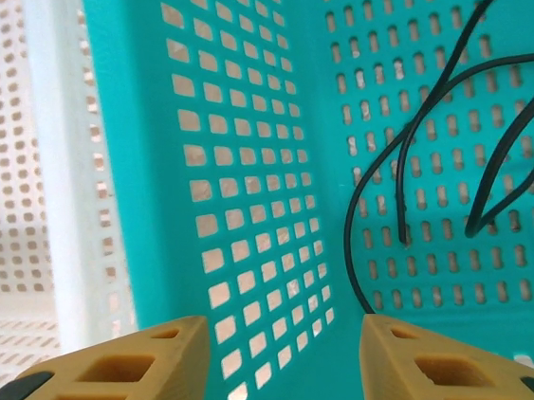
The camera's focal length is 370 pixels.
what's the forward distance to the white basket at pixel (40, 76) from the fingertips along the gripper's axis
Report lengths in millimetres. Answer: I'd say 40 mm.
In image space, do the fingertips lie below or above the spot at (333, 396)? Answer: In the image, the fingertips are above the spot at (333, 396).
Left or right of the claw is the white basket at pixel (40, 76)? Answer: Left, no doubt.
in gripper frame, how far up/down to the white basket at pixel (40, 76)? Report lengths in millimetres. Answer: Go 56 mm up.
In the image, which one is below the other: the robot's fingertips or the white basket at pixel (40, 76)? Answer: The robot's fingertips appear below the white basket at pixel (40, 76) in the image.
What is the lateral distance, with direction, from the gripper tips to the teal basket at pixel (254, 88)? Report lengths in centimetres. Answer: Best guess: 1.3 cm to the left.
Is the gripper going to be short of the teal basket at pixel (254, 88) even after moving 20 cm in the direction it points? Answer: Nope
